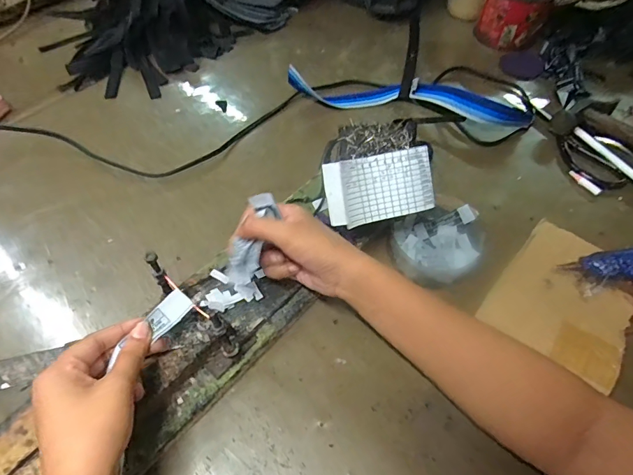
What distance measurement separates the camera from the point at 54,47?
73.3 cm

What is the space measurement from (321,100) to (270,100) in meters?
0.08

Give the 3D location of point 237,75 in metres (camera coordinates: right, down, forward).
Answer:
(-0.127, -0.263, 0.656)

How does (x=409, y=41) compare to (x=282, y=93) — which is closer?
(x=282, y=93)

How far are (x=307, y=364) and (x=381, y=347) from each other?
7.4 cm

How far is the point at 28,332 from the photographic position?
0.39m

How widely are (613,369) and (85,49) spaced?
844 mm

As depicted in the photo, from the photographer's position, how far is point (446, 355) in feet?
1.06

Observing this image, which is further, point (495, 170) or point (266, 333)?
point (495, 170)

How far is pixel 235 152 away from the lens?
0.55m

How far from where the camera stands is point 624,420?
27.1 centimetres

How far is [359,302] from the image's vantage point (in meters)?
0.34

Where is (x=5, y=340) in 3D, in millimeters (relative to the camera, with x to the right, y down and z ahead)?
(-296, 98, 385)

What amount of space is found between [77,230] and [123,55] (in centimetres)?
33.9

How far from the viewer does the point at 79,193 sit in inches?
19.82

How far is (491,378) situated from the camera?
30.7 centimetres

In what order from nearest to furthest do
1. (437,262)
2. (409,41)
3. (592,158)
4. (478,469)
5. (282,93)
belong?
(478,469), (437,262), (592,158), (282,93), (409,41)

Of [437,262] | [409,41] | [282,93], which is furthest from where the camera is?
[409,41]

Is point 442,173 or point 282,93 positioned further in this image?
point 282,93

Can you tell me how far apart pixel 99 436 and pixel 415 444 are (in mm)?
241

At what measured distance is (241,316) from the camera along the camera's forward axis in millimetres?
390

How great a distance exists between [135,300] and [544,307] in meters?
0.42

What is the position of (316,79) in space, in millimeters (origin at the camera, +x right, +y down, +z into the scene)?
(1, -246, 632)
